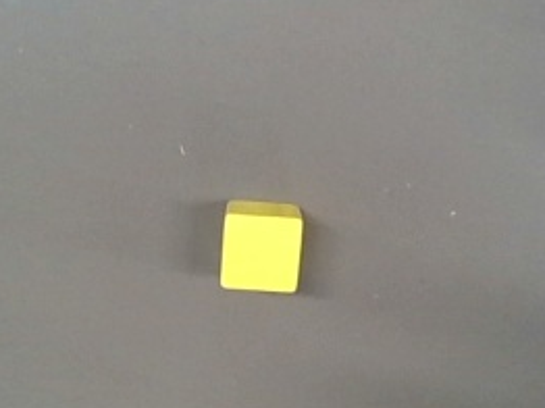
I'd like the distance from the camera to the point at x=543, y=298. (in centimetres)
Estimated at 57.5 cm.
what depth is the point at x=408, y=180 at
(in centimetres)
Somewhere near 56.1 cm.
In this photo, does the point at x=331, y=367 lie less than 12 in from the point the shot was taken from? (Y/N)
N
